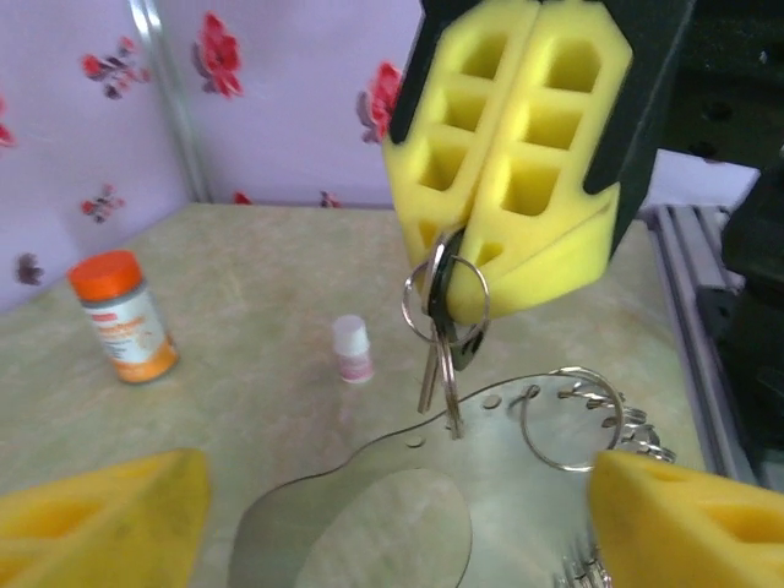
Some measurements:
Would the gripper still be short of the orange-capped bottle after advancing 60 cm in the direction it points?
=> no
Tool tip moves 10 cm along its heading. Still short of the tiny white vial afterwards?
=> yes
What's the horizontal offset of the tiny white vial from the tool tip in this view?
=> 3.9 cm to the left
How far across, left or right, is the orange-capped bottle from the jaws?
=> 22.6 cm to the left
